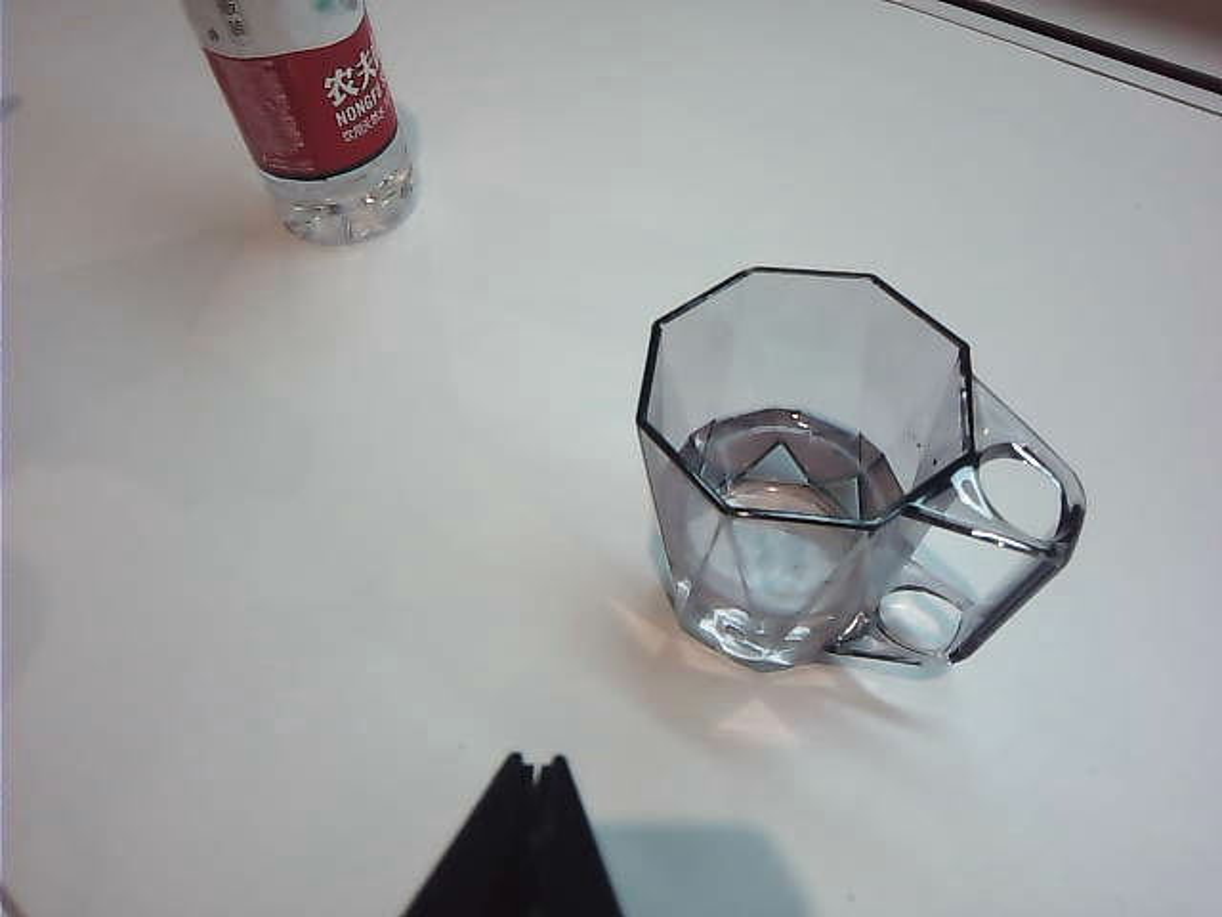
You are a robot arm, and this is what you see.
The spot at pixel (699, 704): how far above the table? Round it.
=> 0 cm.
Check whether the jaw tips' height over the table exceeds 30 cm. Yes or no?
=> No.
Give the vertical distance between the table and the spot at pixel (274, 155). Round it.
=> 5 cm.
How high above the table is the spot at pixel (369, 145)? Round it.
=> 4 cm.
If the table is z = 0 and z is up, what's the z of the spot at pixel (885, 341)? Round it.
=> 9 cm.
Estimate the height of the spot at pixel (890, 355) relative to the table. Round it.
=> 9 cm.
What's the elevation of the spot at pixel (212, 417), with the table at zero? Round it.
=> 0 cm.
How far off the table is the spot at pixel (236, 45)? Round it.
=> 9 cm.
